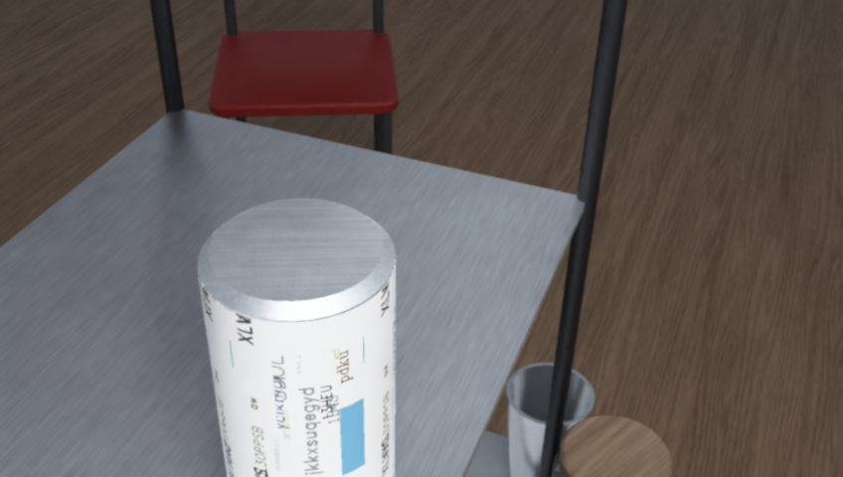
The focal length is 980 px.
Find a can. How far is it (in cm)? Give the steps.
Location: (302, 340)
Endpoints: (207, 337), (395, 337)
Apparent span = 395 - 207 = 188 px
Real span: about 6.3 cm
Distance from the camera = focal length * real span / apparent span = 980 * 6.3 / 188 = 32.8 cm
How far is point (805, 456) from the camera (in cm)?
201.4
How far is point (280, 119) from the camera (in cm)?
311.3
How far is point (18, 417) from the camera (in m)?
0.42
